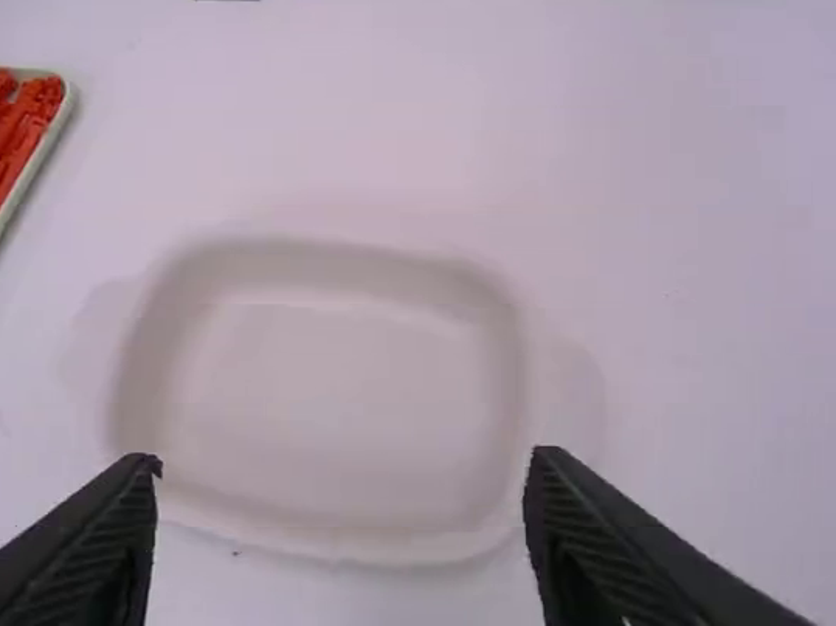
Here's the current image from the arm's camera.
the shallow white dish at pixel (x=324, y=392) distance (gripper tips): 21 centimeters.
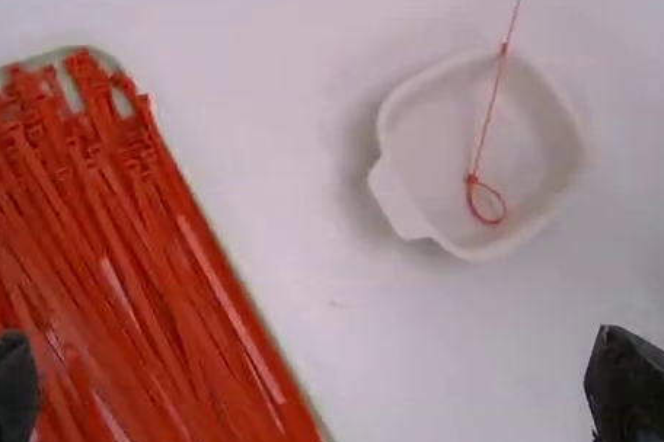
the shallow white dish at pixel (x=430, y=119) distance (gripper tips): 40 centimeters.
